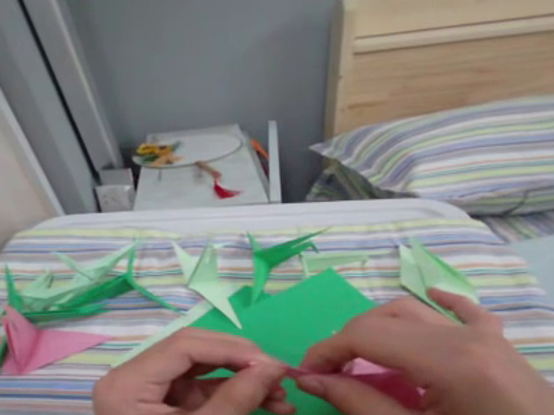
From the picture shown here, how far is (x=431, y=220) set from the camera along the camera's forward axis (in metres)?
0.49

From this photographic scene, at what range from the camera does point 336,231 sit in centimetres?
46.6

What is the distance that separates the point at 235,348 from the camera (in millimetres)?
191

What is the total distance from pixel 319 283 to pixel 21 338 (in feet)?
0.79

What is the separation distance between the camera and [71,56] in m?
0.79

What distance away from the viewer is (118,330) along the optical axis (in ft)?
1.05

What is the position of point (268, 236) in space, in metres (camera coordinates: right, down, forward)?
(-0.009, 0.040, 0.463)

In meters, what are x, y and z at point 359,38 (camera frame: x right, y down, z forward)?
(0.154, -0.443, 1.049)

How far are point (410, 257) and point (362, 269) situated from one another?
42 mm

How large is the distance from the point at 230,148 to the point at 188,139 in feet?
0.46

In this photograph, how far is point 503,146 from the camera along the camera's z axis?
805 mm

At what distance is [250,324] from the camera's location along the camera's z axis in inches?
13.15

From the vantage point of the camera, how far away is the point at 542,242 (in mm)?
674

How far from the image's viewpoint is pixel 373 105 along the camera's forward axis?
1130mm

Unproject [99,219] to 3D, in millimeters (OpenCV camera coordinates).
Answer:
(-208, 16, 504)
